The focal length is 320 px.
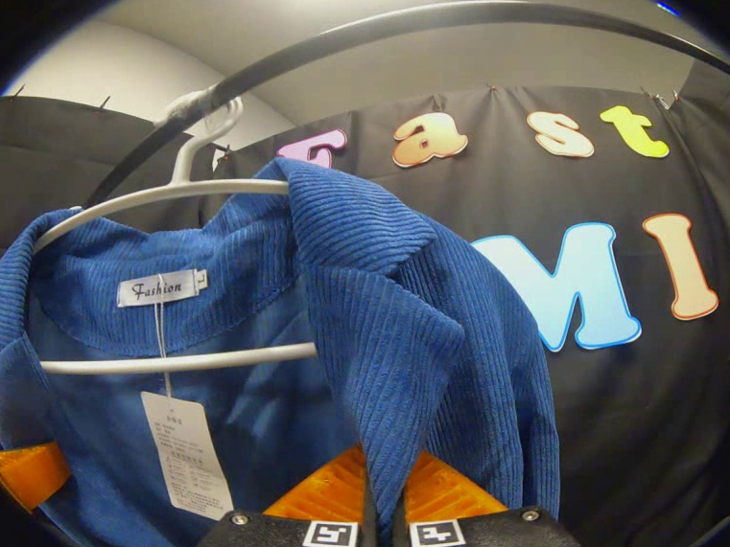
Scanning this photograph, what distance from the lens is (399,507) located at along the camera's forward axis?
0.072 metres

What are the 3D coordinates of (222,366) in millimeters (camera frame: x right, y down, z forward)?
(-68, 48, 127)

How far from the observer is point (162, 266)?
140mm

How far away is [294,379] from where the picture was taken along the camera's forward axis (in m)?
0.150

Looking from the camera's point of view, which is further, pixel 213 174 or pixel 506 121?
pixel 213 174

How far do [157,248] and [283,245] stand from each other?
0.078m

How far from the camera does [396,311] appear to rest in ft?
0.345

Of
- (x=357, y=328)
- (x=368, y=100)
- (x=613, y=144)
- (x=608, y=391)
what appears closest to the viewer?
(x=357, y=328)

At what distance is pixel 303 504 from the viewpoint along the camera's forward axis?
72 mm

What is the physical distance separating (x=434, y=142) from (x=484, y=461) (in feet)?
2.920

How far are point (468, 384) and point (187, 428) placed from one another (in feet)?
0.470

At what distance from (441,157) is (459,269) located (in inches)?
30.02

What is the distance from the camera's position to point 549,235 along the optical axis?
1.964ft

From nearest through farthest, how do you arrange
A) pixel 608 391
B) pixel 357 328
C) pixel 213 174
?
pixel 357 328, pixel 608 391, pixel 213 174

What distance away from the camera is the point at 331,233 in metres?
0.113

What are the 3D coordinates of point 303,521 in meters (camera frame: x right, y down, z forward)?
(-0.019, 0.077, 0.057)

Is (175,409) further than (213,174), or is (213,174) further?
(213,174)

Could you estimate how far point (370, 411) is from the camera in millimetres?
97

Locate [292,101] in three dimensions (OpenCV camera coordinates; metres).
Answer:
(-0.581, -1.533, 2.001)

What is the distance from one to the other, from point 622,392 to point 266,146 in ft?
4.622

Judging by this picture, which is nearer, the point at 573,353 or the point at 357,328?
the point at 357,328

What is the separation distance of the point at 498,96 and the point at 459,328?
1.044 m

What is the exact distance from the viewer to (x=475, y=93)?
82.1 cm
